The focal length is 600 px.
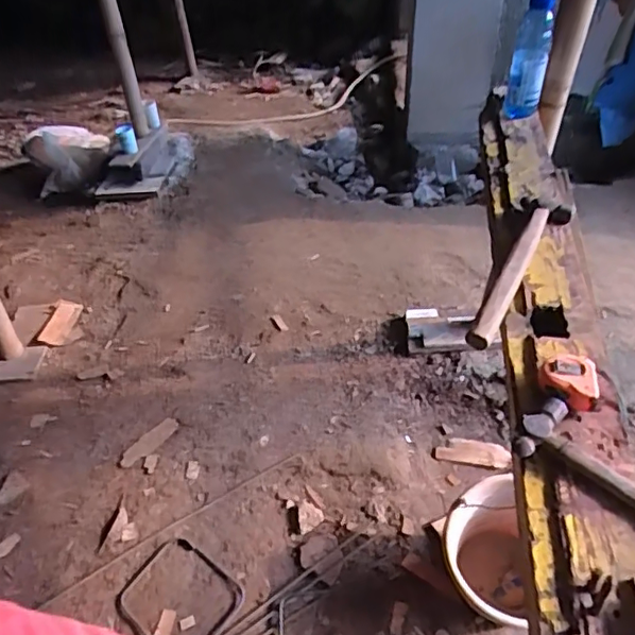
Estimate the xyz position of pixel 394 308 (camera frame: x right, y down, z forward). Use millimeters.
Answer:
(255, -30, 1978)

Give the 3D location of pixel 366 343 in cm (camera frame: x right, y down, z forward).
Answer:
(15.7, 8.3, 190.2)

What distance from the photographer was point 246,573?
139.9 cm

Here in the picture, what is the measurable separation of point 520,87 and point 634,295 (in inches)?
43.85

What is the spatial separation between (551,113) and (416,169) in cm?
160.2

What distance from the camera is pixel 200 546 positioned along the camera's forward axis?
145.4 cm

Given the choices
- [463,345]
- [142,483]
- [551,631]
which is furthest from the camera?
[463,345]

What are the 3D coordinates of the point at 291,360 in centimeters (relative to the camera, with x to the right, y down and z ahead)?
(-8.2, 13.6, 188.6)

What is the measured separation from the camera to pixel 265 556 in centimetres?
141.5

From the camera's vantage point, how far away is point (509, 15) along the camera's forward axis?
92.34 inches

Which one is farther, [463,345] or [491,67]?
[491,67]

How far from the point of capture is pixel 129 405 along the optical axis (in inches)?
74.31

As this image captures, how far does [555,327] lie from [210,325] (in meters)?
1.518

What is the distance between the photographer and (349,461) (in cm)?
156.1

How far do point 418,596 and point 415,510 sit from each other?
0.215m

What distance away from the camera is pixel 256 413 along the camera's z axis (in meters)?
1.749

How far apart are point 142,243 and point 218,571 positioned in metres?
1.743

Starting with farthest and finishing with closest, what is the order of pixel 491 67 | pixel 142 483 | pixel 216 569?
pixel 491 67
pixel 142 483
pixel 216 569

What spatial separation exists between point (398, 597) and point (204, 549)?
47.0 cm

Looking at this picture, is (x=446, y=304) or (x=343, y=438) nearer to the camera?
(x=343, y=438)

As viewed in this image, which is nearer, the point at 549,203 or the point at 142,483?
the point at 549,203

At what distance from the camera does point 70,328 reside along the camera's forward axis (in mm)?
2370

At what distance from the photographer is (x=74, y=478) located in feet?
5.379
